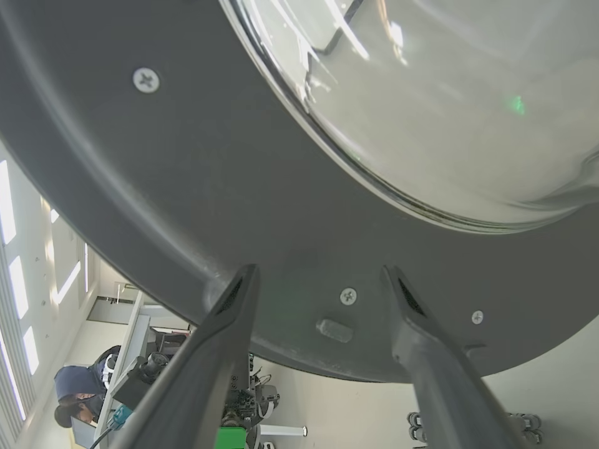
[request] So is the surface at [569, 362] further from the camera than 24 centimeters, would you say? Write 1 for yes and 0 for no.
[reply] 1
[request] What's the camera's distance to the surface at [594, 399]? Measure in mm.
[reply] 376 millimeters, roughly.
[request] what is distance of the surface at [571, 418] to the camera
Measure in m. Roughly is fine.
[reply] Roughly 0.39 meters from the viewpoint.
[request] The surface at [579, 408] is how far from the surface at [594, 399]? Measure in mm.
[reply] Approximately 23 millimeters.
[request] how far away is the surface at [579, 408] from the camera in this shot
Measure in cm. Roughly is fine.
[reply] It's about 39 centimeters away.
